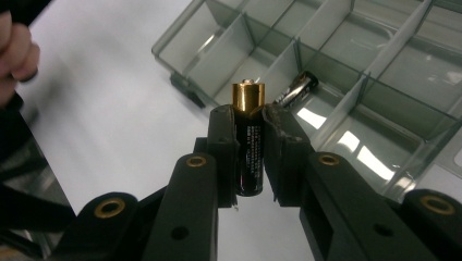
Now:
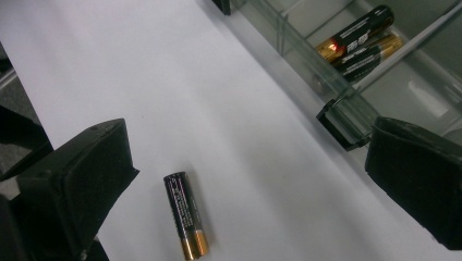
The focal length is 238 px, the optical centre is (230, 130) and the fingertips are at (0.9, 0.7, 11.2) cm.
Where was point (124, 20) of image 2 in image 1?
[130, 125]
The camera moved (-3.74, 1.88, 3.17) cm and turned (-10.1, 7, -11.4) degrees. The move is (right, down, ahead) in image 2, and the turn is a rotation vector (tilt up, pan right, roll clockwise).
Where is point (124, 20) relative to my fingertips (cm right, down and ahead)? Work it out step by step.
Match in image 1: (130, 125)
Lens distortion: small
Without the rotation = (130, 125) rotated by (10.1, -7, 11.4) degrees = (98, 56)
Shift in y = 56 - 20 = 36 px
Pixels from centre = 56 - 130 = -74 px
Depth = (focal length · move down - pixels from centre · move ahead) / shift = (238 · 1.88 - (-74) · 3.17) / 36 = (447.44 - (-234.58)) / 36 = 682.02 / 36 = 18.9 cm
Right of the camera ≈ -8.5 cm
Down from the camera ≈ -8.9 cm
Offset = (right, down, depth) - fingertips = (-8.5, -8.9, 18.9) - (0.9, 0.7, 11.2) = (-9.4, -9.6, 7.7) cm
Between the fingers? no
